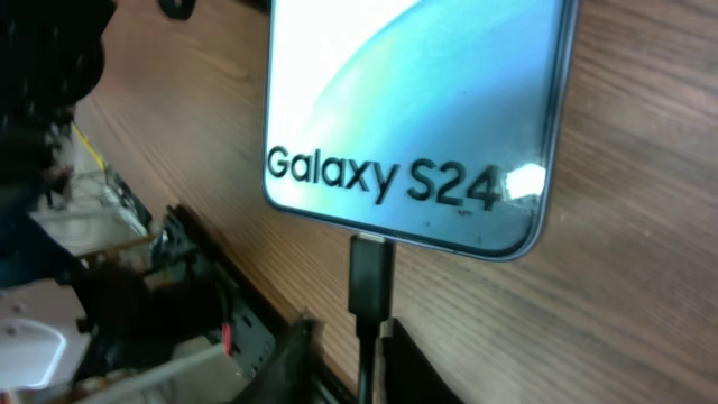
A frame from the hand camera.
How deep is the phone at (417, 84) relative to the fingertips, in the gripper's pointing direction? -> Approx. 0.4 inches.
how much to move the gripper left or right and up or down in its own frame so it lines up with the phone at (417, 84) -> Right by 0.5 inches; up by 2.4 inches.
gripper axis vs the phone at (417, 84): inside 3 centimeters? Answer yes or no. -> No.
